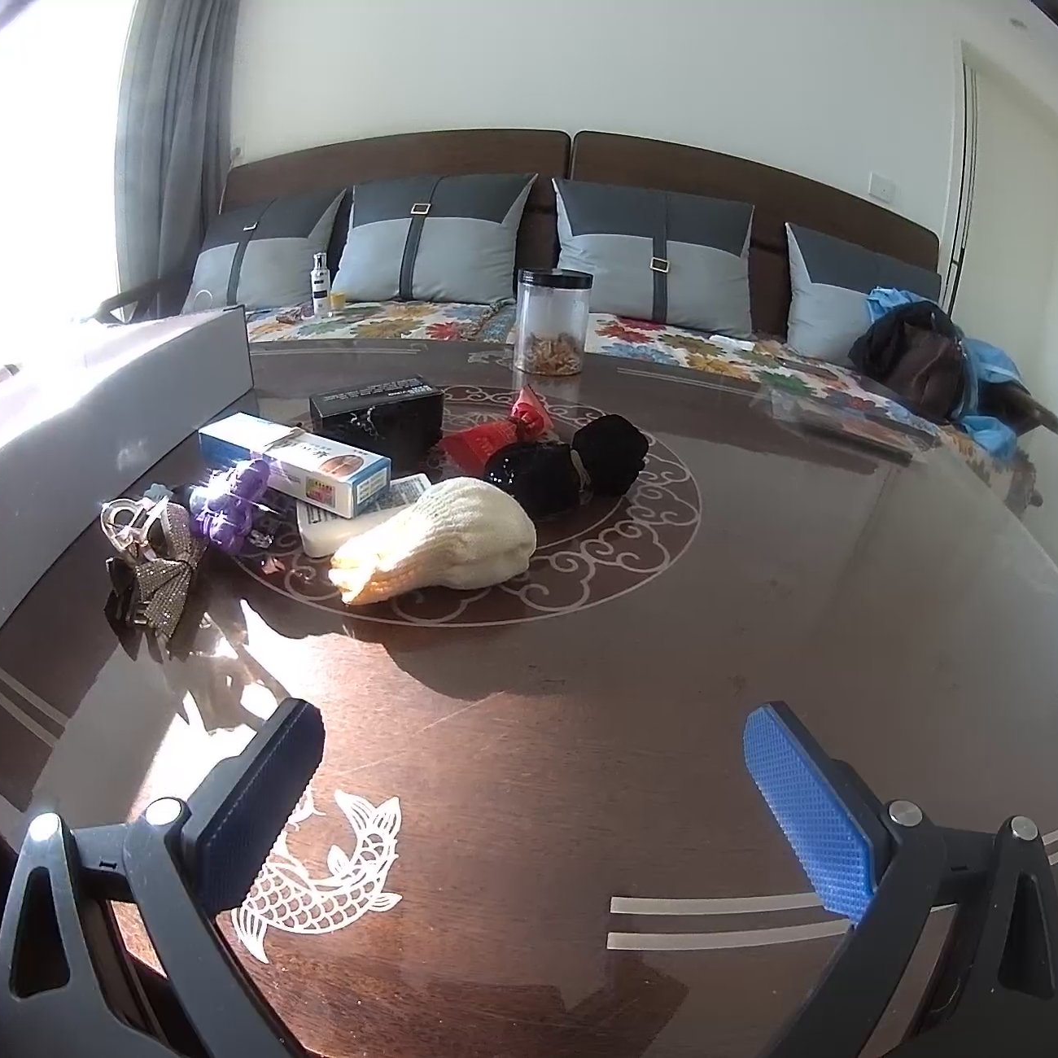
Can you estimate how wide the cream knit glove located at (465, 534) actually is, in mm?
46 mm.

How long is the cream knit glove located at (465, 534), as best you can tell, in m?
0.099 m.

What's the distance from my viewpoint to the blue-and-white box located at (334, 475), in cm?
25.8 cm.

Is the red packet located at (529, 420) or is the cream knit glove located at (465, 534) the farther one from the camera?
The red packet.

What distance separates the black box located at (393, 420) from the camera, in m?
0.334 m.

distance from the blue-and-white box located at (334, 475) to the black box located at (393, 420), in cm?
9.2 cm.

